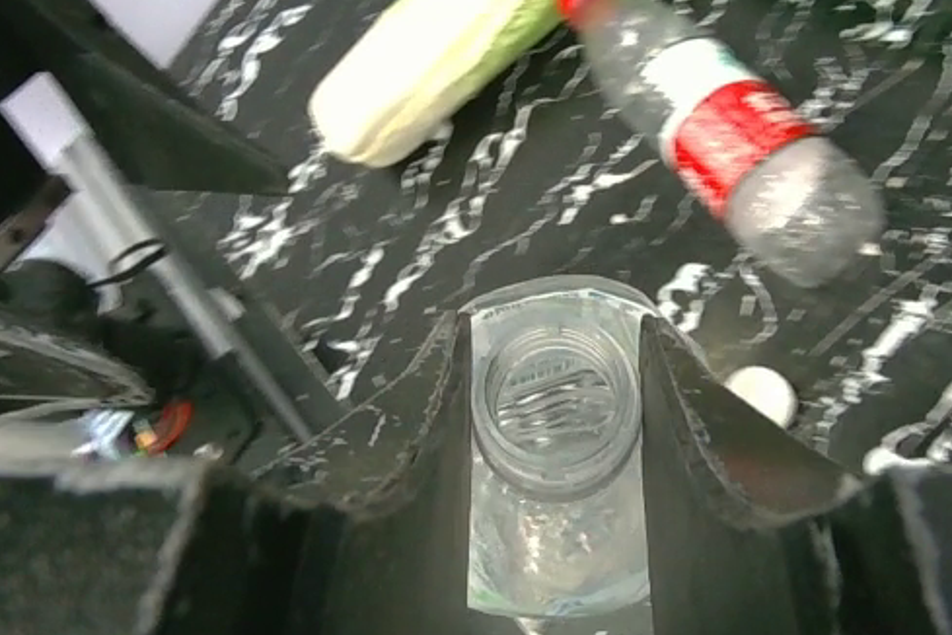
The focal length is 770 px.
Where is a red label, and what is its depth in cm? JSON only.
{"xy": [734, 129], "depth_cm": 35.2}
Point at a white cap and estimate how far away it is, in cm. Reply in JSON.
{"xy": [760, 386], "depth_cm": 36.0}
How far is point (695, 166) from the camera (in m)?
0.36
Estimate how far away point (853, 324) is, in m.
0.36
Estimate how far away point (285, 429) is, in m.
0.49
